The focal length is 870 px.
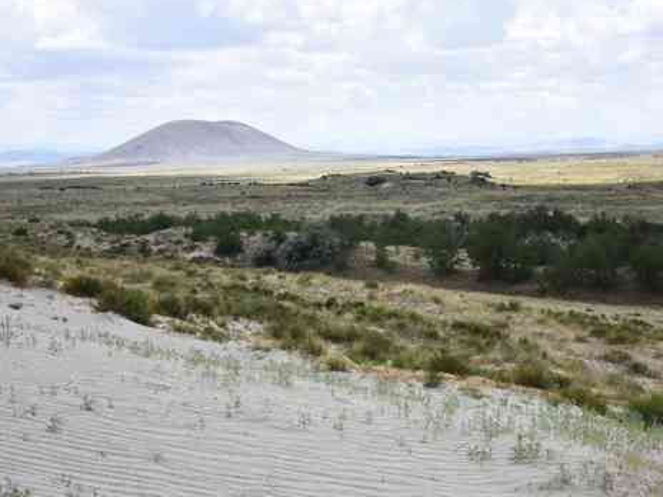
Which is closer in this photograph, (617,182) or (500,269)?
(500,269)

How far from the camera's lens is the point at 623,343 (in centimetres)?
1763

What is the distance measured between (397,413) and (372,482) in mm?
2598

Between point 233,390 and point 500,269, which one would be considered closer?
point 233,390

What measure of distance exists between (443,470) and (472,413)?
2.69m

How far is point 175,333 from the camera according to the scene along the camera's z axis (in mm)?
14584

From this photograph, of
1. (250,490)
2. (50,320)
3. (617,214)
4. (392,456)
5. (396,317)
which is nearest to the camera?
(250,490)

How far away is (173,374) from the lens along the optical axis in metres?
10.0

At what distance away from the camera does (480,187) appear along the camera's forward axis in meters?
70.2

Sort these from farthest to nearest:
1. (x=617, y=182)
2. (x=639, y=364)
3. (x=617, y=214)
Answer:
1. (x=617, y=182)
2. (x=617, y=214)
3. (x=639, y=364)

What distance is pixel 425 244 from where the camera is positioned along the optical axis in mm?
30590

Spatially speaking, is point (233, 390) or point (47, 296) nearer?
point (233, 390)

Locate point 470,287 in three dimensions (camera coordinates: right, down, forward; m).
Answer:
(4.25, 1.20, 26.26)

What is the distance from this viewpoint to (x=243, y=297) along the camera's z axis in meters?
19.9

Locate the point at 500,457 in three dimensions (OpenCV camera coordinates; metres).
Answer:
(1.57, 1.94, 7.94)

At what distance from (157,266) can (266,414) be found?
1871 centimetres

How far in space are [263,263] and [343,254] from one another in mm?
2844

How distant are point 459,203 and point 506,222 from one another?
2220 cm

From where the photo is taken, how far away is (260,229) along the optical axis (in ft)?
113

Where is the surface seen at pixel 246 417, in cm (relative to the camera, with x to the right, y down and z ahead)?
(-83, 165, 847)

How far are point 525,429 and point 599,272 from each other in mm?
17108

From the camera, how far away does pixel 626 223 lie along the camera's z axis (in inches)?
1310

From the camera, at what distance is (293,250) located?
97.2 feet
